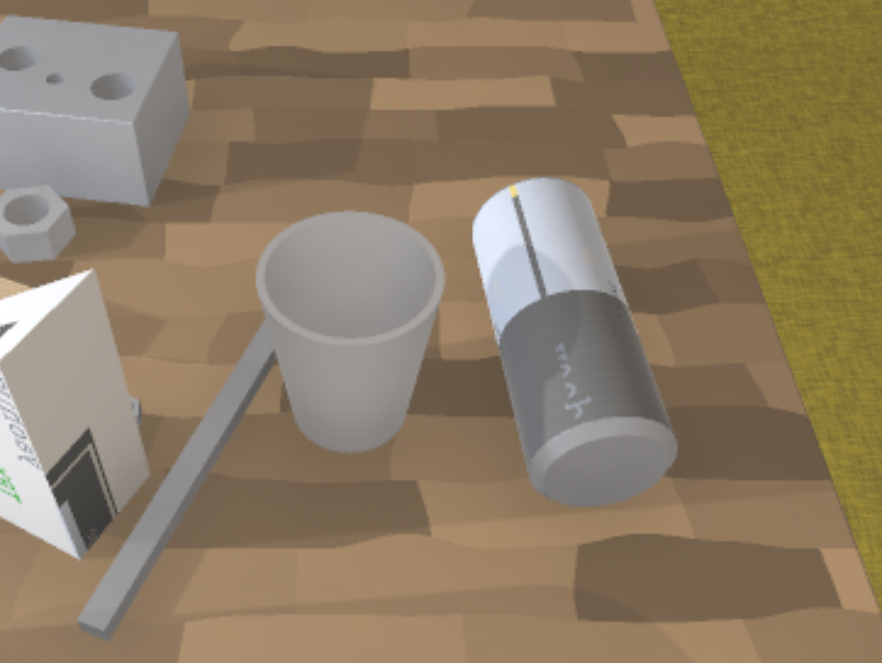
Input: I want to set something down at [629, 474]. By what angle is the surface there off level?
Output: Approximately 90°.
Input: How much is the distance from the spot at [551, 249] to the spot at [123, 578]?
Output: Approximately 20.1 centimetres.
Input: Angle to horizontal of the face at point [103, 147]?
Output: Approximately 90°.
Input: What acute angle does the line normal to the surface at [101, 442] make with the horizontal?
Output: Approximately 0°.
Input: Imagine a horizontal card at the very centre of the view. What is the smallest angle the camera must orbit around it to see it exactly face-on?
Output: Approximately 42°.
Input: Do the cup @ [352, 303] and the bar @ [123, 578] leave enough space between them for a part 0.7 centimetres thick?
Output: Yes.
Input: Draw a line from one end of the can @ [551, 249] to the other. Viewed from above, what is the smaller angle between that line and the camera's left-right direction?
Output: Approximately 82°.
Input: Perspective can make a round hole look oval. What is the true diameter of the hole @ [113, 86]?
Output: Approximately 2.1 centimetres.
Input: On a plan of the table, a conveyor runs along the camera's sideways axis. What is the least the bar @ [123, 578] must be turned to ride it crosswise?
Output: Approximately 14°.
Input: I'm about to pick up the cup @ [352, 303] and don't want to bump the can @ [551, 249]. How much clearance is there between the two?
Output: Approximately 3.3 centimetres.
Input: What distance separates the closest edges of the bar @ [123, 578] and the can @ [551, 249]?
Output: Approximately 6.6 centimetres.
